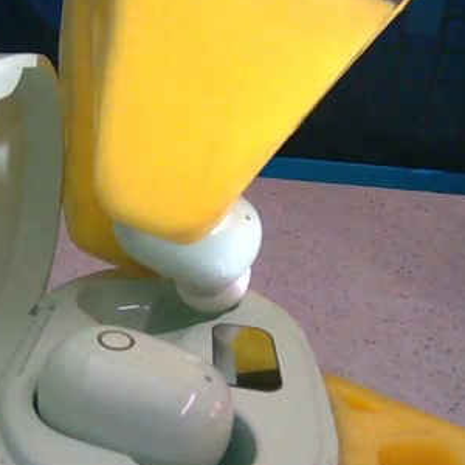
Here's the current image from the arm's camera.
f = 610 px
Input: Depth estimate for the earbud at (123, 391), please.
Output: Around 5.8cm.
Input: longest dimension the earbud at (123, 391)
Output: Around 2.0cm.
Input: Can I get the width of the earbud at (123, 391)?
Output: Around 1.2cm.
